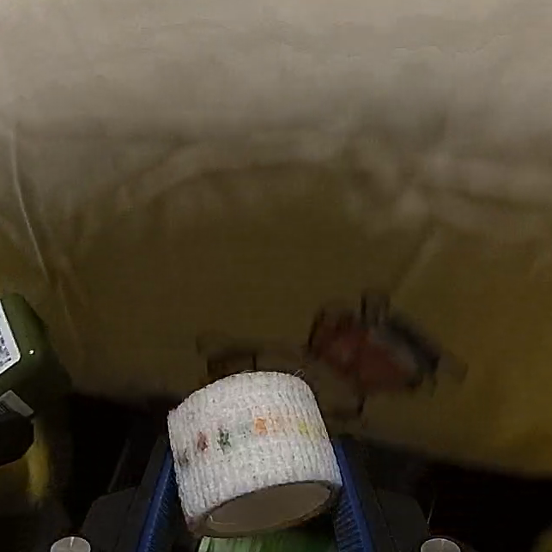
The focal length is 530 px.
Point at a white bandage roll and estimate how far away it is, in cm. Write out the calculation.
Location: (251, 451)
Opposite edges: (175, 468), (329, 438)
Size in pixels = sqrt((329 - 175)^2 + (468 - 438)^2) = 157 px
Actual size: about 3.2 cm
Distance from the camera = focal length * actual size / size in pixels = 530 * 3.2 / 157 = 10.8 cm
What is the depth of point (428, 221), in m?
0.128
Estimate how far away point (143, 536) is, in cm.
8.3
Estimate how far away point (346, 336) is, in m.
0.181
